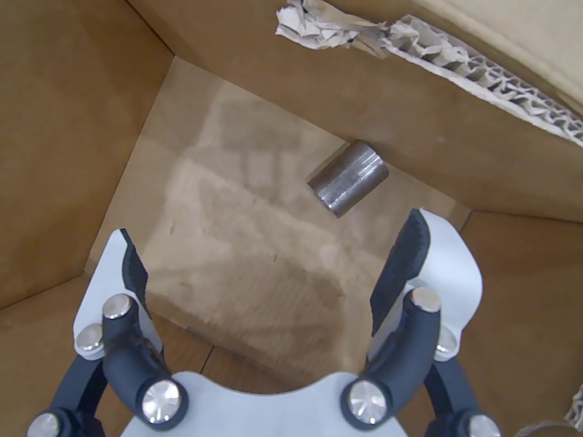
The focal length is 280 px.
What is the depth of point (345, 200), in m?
0.205
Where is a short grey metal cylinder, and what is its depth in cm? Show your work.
Position in the image: (347, 178)
Endpoints: (319, 200), (376, 151)
Size in pixels = √((376 - 319)² + (200 - 151)²) = 75 px
Physical size ≈ 5.6 cm
Distance = focal length × physical size / size in pixels = 280 × 5.6 / 75 = 20.9 cm
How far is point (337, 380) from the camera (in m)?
0.066
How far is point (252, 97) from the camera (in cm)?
23.3
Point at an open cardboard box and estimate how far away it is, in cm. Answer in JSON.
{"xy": [52, 145], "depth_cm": 16.2}
